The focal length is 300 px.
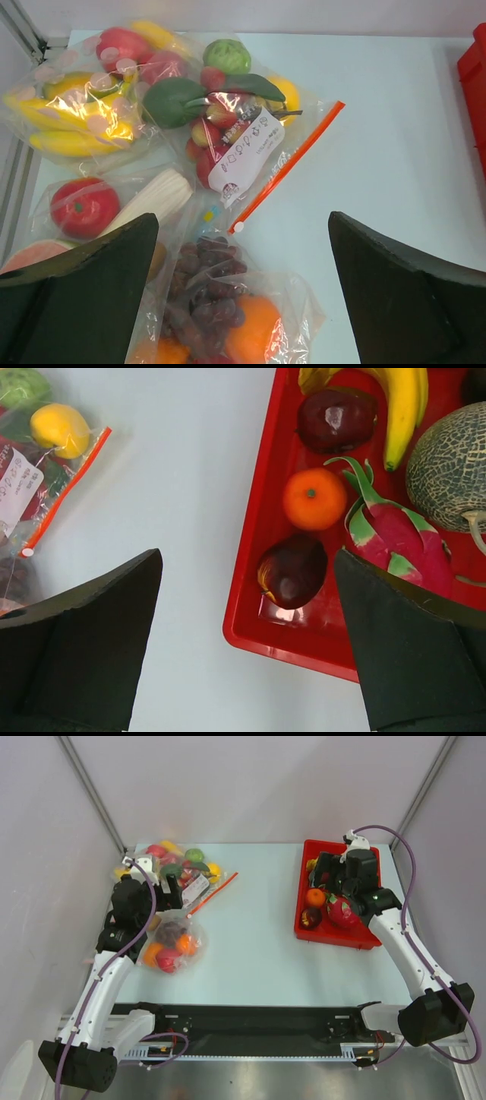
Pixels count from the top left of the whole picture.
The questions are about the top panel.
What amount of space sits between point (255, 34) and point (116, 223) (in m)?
0.435

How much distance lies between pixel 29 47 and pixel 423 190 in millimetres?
705

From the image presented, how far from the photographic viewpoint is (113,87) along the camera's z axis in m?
0.428

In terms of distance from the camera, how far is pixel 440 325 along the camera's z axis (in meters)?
0.066

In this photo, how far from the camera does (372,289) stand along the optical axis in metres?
0.101

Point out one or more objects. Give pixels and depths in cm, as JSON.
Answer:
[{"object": "zip-top bag", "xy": [220, 311], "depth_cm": 28.4}, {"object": "red zip strip", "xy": [288, 164], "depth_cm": 42.4}, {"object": "fake food", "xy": [255, 330], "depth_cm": 30.2}]

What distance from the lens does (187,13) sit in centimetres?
52.5

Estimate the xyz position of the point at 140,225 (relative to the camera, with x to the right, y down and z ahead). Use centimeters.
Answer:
(-4.5, 1.8, 12.6)

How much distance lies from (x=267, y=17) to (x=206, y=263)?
0.456 meters

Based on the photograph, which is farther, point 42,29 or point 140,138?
point 42,29

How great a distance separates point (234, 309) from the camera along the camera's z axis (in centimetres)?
28.9

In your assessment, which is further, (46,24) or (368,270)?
(46,24)

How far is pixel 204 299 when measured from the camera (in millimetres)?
287

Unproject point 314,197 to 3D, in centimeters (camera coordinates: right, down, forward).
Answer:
(10.3, 1.9, 44.6)

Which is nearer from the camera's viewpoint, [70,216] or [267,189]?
[70,216]

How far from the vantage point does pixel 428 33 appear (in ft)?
1.973

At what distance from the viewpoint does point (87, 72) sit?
422mm

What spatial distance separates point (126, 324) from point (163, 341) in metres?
0.208
